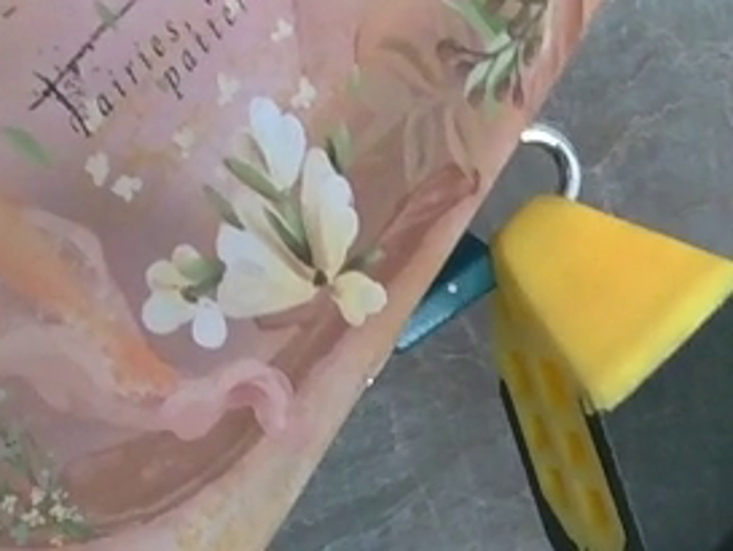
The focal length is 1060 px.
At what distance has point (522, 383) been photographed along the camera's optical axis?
0.658 ft

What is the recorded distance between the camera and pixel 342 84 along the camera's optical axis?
14.4 centimetres

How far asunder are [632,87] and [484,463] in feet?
0.463

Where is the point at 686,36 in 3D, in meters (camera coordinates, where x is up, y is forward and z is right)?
(0.083, 0.377, 0.111)

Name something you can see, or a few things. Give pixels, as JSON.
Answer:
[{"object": "padlock", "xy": [444, 288]}]

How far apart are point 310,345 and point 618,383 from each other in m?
0.061

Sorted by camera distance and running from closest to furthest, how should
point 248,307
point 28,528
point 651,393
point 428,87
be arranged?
point 28,528
point 248,307
point 428,87
point 651,393

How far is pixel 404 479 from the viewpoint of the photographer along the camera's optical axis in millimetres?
265

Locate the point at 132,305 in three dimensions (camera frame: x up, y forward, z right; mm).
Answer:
(-3, 118, -26)

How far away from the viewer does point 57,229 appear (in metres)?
0.114

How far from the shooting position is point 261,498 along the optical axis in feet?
0.416

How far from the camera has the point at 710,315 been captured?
0.173 m

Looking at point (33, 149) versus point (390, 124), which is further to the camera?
point (390, 124)

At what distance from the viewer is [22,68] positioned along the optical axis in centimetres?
11.2

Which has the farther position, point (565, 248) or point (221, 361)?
point (565, 248)

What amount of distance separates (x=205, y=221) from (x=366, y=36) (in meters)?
0.038

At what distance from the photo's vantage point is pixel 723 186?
38.5 centimetres
